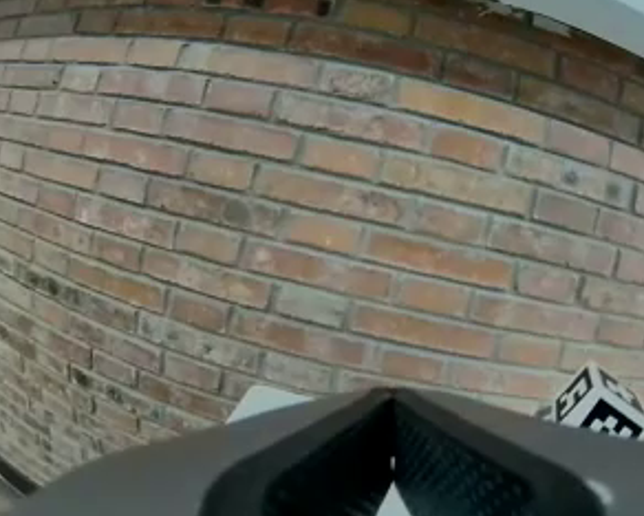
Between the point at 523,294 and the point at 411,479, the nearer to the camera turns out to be the point at 411,479.
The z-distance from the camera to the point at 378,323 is 494mm.
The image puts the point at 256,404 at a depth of 491mm.
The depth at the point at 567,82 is 378mm.
